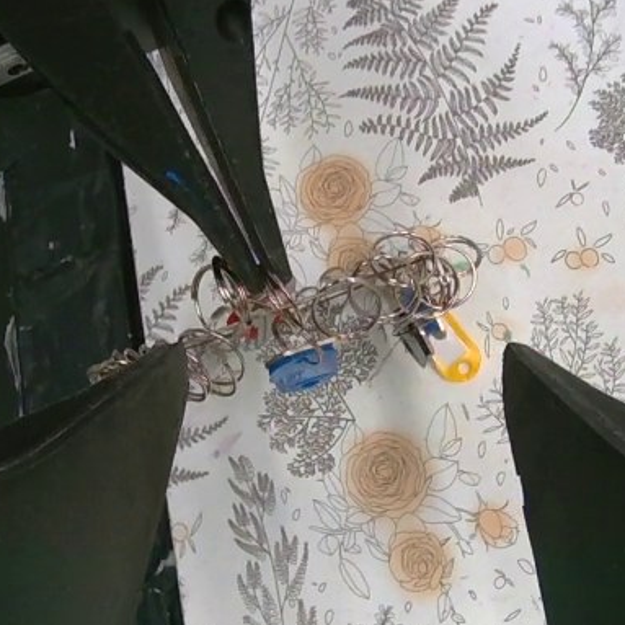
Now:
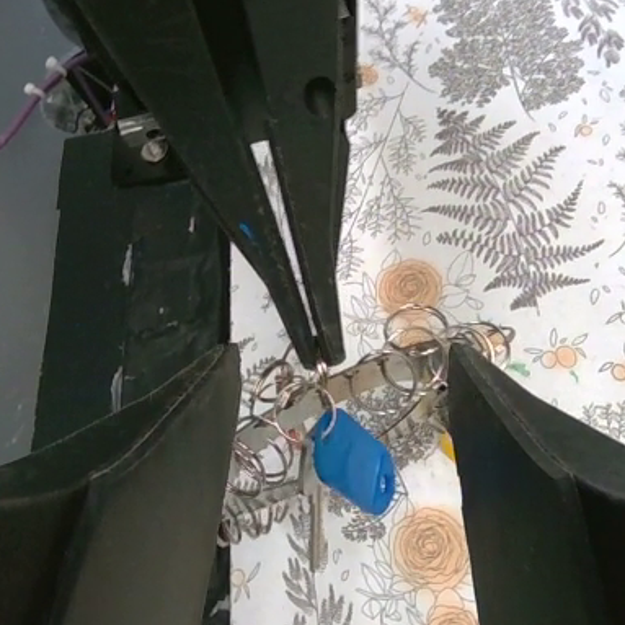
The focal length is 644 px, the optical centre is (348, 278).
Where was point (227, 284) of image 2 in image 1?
[124, 206]
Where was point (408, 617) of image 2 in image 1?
[369, 548]
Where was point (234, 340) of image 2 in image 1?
[140, 273]
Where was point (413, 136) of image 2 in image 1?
[321, 6]
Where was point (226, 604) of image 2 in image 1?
[170, 561]
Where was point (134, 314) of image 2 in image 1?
[19, 253]
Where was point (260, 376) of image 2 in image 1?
[175, 308]
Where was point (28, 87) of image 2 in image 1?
out of view
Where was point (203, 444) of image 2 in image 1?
on the gripper
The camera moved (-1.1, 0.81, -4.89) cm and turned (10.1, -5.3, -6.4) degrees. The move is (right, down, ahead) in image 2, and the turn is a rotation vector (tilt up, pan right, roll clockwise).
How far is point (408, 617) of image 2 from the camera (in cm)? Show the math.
Match in image 1: (369, 548)
Lens distortion: small
Without the rotation = (369, 548) rotated by (-10.1, 5.3, 6.4) degrees = (394, 700)
Disparity in y = 700 - 617 = 83 px
Pixels from centre = 700 - 278 = 422 px
Depth = (focal length · move down - pixels from centre · move ahead) / disparity = (644 · 0.81 - 422 · (-4.89)) / 83 = (521.64 - (-2063.58)) / 83 = 2585.22 / 83 = 31.1 cm
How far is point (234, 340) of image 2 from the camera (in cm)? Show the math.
Match in image 1: (140, 273)
Lens distortion: small
Without the rotation = (140, 273) rotated by (-10.1, 5.3, 6.4) degrees = (198, 366)
Disparity in x = 198 - 234 = -36 px
Pixels from centre = 198 - 348 = -150 px
Depth = (focal length · move right - pixels from centre · move ahead) / disparity = (644 · (-1.1) - (-150) · (-4.89)) / (-36) = (-708.4 - 733.5) / (-36) = -1441.9 / (-36) = 40.1 cm
